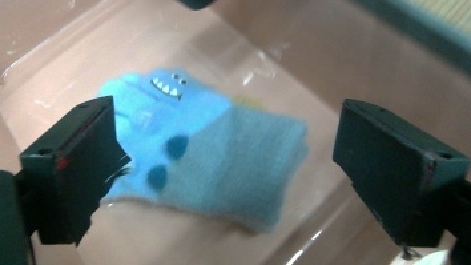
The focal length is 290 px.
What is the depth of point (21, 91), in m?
0.219
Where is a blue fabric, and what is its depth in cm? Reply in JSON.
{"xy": [217, 152], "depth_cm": 15.2}
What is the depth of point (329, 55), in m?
0.158
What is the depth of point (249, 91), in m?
0.195
